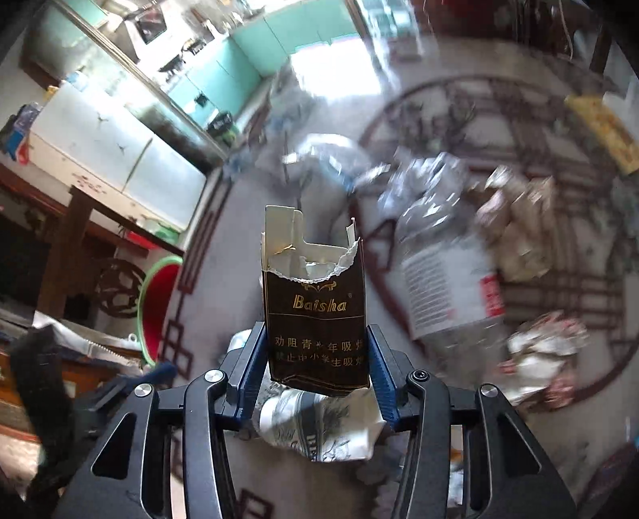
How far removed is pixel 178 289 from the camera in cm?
30.8

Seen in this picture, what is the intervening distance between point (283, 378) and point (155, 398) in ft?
0.198

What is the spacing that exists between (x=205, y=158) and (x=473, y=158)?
78.79 inches

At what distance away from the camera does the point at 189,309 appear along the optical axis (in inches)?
11.19

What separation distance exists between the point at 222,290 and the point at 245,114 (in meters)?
2.336

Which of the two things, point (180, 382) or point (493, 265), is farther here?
point (180, 382)

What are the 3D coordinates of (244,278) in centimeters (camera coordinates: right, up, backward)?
(-8.2, -2.1, -26.3)

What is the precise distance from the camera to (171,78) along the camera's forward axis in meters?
1.395

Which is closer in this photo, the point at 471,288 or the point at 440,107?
the point at 471,288

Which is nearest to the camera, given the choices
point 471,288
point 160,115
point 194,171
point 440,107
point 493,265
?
point 471,288

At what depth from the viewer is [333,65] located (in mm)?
383

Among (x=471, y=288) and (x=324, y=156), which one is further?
(x=324, y=156)

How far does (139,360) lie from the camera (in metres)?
0.521

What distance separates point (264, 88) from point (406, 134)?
2620 mm

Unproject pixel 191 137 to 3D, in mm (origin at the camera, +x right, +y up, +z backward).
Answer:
(-948, 913, -1493)

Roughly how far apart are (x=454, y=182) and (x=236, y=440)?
31.4 centimetres

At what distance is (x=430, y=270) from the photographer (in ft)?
0.453

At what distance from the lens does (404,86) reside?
28.5 centimetres

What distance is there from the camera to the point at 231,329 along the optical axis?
0.811 feet

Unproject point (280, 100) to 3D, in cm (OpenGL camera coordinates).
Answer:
(-7.2, 30.0, -39.1)

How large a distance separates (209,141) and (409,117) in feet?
5.633

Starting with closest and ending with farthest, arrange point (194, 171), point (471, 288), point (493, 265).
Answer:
point (471, 288), point (493, 265), point (194, 171)

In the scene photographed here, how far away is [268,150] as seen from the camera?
0.336 metres
